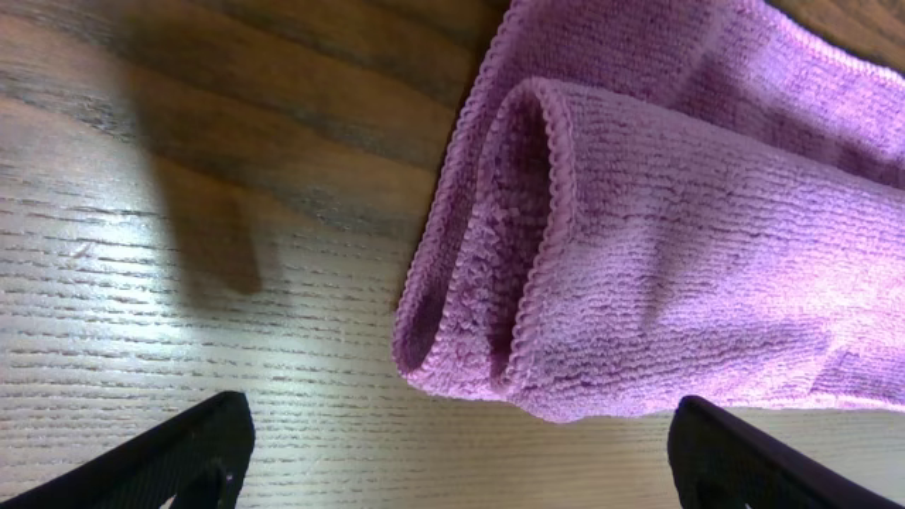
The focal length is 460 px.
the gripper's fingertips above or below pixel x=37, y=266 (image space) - Below
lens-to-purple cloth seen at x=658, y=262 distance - 105 mm
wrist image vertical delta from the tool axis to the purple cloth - 24 mm up
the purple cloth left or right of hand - Right
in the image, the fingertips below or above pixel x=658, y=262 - Below
